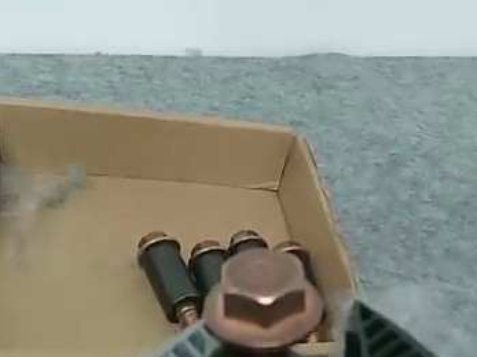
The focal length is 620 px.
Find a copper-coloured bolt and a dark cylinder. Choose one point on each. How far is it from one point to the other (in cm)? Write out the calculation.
Copper-coloured bolt: pixel (261, 308), depth ≈ 10.9 cm
Dark cylinder: pixel (161, 260), depth ≈ 29.4 cm
Offset in the image plane ≈ 6.1 cm
Depth offset = 29.4 - 10.9 = 18.5 cm
Straight-line distance = sqrt(offset in the image plane^2 + depth offset^2) = sqrt(6.1^2 + 18.5^2) = 19.5 cm
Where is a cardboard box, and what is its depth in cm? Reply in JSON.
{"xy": [39, 321], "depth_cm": 27.8}
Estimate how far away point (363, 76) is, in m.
0.52
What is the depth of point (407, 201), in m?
0.41
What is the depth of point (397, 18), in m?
0.57
